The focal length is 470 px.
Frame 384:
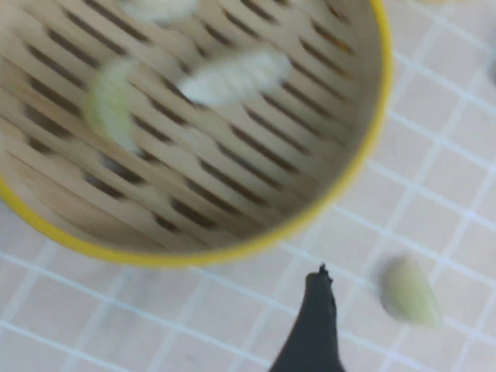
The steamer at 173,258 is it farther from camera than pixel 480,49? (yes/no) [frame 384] no
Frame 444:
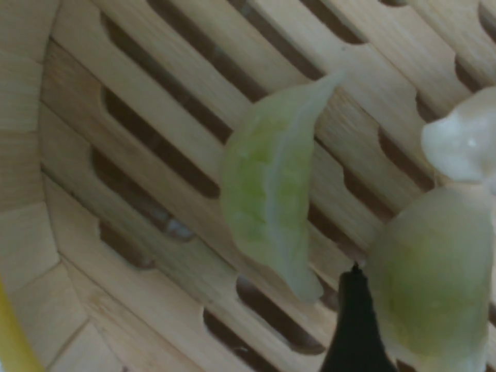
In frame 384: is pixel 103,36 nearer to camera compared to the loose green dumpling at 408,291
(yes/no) yes
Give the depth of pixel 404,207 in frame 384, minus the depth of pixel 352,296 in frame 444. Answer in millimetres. 226mm
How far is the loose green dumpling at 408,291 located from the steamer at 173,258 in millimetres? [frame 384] 170mm
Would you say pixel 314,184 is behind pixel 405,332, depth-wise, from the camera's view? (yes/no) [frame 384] no
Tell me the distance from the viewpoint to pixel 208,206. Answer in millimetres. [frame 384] 281mm
